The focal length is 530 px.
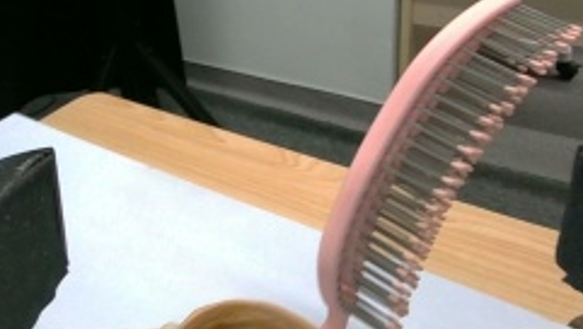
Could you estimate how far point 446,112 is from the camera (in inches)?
6.02

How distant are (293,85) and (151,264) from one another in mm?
1380

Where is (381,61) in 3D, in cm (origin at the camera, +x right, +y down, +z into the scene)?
(25.0, -29.0, 147.8)

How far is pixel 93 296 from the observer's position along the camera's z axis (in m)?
0.340

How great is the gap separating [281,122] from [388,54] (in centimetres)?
40.6

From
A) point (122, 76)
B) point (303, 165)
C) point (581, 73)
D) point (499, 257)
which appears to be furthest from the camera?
point (581, 73)

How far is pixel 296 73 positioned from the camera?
166.5cm

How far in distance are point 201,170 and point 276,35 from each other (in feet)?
3.977

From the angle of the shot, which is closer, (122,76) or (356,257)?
(356,257)

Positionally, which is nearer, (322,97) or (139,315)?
(139,315)

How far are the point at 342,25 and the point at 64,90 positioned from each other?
0.883 m

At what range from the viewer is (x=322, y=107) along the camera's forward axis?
1682mm

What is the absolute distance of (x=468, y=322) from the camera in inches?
12.17

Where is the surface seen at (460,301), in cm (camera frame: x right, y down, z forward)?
(10.0, 8.1, 32.1)

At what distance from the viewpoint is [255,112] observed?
1731mm

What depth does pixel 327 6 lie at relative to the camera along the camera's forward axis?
4.799ft

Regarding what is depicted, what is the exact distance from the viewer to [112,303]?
334mm
